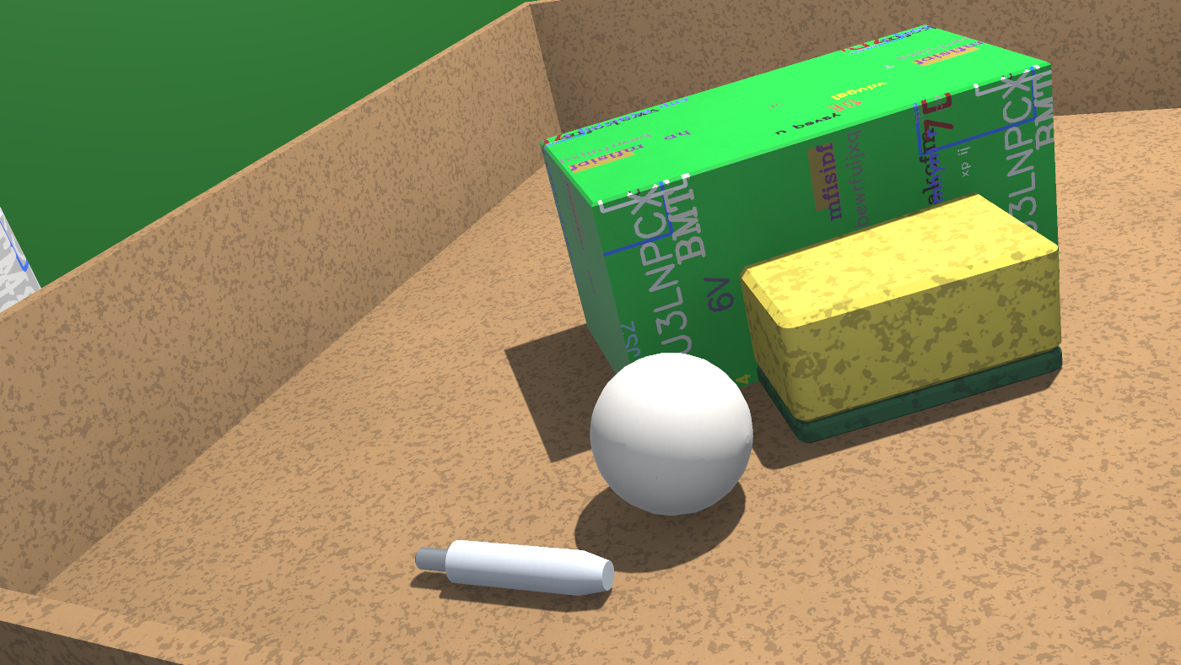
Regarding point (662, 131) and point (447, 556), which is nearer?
point (447, 556)

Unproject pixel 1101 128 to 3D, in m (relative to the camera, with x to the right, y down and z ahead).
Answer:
(0.196, -0.078, 0.430)

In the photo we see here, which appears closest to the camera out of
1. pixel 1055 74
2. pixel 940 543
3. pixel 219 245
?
pixel 940 543

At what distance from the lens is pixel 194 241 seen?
0.359 m

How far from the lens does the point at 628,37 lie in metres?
0.516

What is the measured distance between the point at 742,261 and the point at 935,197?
2.29 inches

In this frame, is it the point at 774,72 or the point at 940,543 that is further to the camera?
the point at 774,72

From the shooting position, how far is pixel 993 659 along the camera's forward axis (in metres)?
0.216

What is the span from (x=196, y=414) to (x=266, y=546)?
73mm

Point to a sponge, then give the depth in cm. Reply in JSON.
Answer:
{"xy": [903, 316], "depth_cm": 28.0}

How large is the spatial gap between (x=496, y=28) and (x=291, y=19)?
15.47 inches

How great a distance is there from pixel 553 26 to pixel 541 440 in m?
0.271

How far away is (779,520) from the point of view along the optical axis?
0.268m

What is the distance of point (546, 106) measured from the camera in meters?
0.546

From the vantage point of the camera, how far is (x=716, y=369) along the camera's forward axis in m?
0.270

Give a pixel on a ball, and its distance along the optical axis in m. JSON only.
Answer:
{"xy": [671, 434], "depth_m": 0.255}

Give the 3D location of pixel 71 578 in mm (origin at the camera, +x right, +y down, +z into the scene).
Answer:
(-147, 70, 316)

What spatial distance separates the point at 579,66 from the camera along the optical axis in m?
0.535

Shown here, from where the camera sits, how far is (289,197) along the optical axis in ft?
1.298
